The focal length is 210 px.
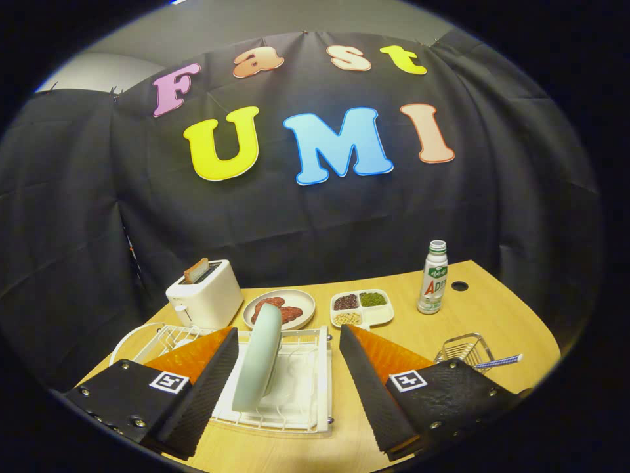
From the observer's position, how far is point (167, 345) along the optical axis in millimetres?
369

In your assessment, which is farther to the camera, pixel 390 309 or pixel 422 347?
pixel 390 309

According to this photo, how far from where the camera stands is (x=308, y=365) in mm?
332

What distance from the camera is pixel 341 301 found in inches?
21.34

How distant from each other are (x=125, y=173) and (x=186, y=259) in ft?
1.957

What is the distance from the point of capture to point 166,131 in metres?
0.656

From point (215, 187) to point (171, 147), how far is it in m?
0.313

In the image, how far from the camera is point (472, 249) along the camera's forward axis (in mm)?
774

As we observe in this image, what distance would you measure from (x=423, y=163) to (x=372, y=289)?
1.894ft

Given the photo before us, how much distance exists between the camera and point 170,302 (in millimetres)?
401

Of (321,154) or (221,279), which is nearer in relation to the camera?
(221,279)

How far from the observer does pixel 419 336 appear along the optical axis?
366 mm

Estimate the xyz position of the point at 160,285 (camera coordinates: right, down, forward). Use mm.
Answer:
(-724, 261, 799)

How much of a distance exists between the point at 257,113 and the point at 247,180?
0.314 meters

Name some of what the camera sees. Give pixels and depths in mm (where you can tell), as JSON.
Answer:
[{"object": "white bottle", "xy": [434, 278], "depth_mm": 397}, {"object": "pale green plate", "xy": [260, 358]}, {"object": "table", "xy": [459, 286], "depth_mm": 502}, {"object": "spoon", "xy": [499, 362]}, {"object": "white toaster", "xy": [203, 294], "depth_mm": 423}, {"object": "white dish rack", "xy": [310, 401], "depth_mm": 240}]

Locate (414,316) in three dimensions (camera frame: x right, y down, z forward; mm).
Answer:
(240, 212, 436)

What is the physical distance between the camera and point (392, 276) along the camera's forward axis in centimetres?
64.8

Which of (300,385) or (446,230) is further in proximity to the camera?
(446,230)
